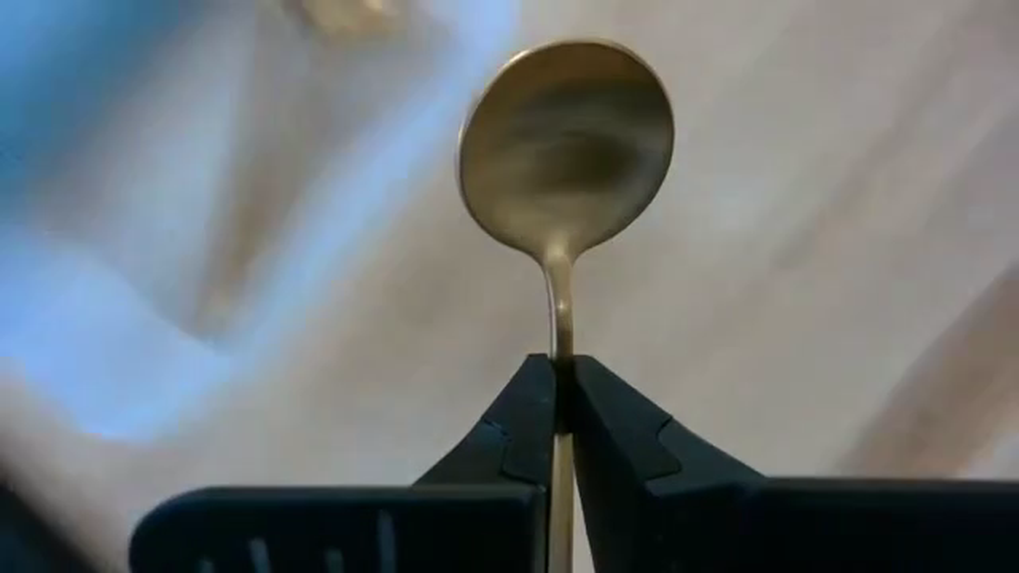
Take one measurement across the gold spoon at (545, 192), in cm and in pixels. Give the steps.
Physical span ≈ 3.5 cm
Edges: (461, 152), (622, 229)
Apparent span = √((622 - 461)² + (229 - 152)²) = 178 px
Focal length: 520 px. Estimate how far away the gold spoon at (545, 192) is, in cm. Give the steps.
Distance from the camera = focal length × physical span / apparent span = 520 × 3.5 / 178 = 10.2 cm
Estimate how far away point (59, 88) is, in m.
0.204
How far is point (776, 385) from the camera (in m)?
0.205
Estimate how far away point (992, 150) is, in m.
0.204
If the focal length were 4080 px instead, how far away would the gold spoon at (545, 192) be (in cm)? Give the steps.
Distance from the camera = focal length × physical span / apparent span = 4080 × 3.5 / 178 = 80.2 cm
